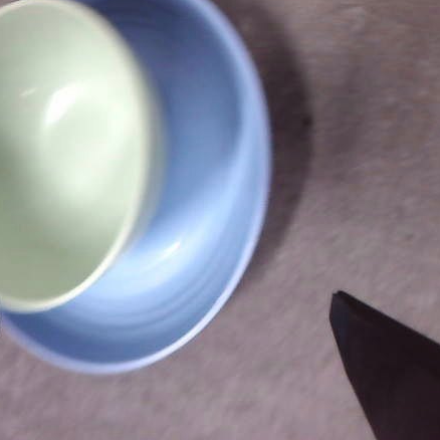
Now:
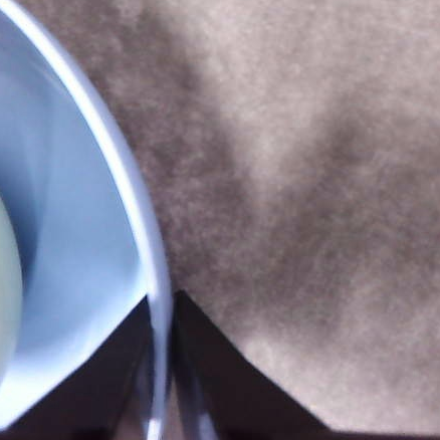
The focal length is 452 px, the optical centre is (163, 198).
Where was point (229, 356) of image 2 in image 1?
on the gripper
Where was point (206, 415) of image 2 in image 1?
on the gripper
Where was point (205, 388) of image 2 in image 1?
on the gripper
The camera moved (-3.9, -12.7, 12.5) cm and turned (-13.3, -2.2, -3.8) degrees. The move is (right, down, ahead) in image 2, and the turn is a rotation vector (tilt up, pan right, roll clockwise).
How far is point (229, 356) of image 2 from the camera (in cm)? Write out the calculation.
Match in image 1: it moves with the camera, so can't triangulate
Depth by eye: about 8.7 cm
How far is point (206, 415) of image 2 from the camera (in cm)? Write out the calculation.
Match in image 1: it moves with the camera, so can't triangulate
Depth by eye: about 7.6 cm
